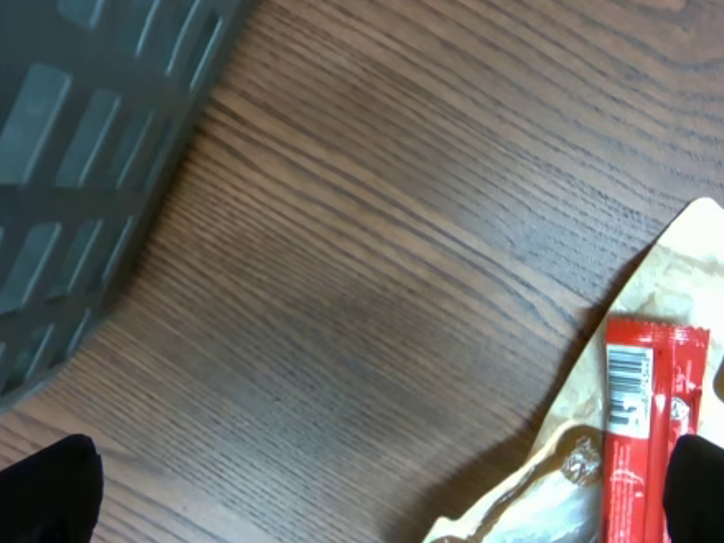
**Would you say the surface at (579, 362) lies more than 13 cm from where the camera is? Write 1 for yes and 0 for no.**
1

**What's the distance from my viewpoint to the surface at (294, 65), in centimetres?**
approx. 22.2 cm

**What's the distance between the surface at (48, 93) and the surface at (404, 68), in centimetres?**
approx. 13.8 cm

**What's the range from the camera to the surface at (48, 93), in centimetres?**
approx. 12.1 cm

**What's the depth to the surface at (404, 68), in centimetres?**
approx. 21.8 cm

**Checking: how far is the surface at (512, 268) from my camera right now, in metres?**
approx. 0.220 m

